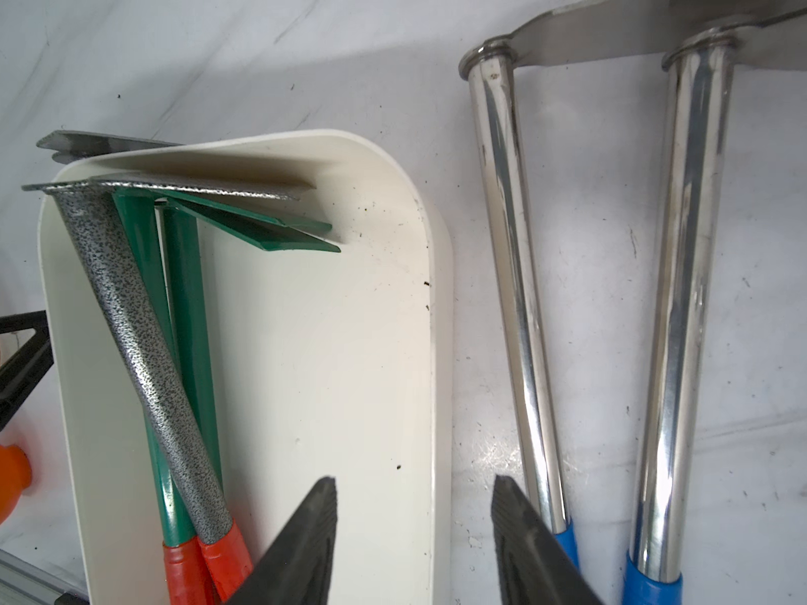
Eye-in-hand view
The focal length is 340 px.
Measured left/right from the fingertips, the speckled grey metal hoe at (87, 208) sits 0.17 m left.
